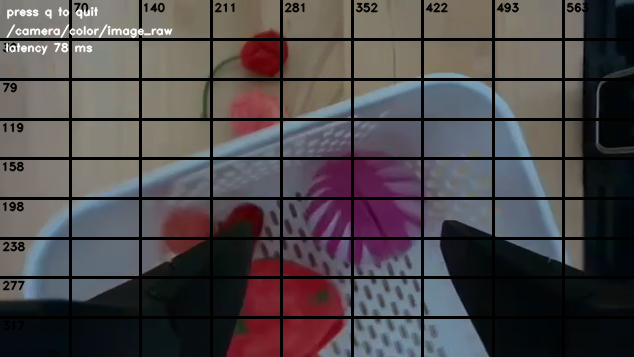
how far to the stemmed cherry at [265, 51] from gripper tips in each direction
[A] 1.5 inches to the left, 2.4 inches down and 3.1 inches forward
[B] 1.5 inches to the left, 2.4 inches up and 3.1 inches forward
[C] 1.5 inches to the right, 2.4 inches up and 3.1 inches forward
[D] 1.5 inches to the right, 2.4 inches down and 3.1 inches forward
[B]

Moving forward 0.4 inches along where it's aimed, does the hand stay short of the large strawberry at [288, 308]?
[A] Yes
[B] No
[A]

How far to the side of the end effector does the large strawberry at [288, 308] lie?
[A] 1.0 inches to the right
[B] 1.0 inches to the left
[B]

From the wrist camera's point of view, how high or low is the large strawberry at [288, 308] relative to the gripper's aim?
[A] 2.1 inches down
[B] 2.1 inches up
[A]

